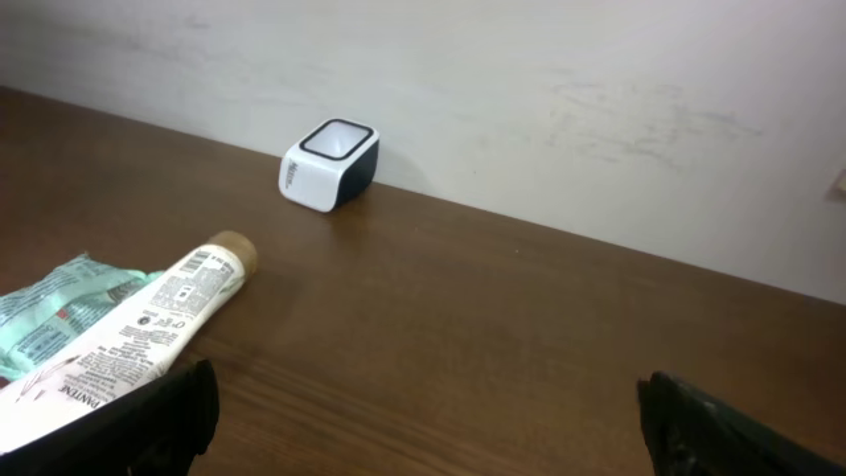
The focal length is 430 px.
Would the horizontal pixel coordinate of the centre be larger than that of the white tube? yes
If you stood opposite the camera facing the lens, which side is the white tube on, left or right? right
